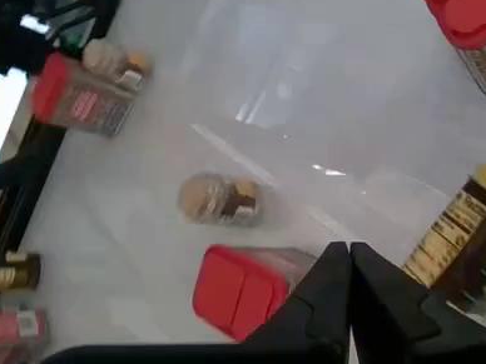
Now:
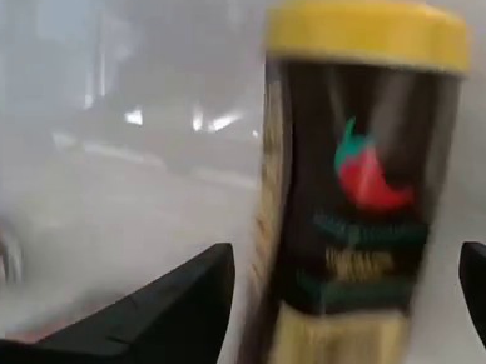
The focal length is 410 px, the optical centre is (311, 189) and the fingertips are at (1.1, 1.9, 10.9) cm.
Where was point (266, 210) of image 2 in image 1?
[437, 249]
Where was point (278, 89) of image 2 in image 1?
[473, 200]
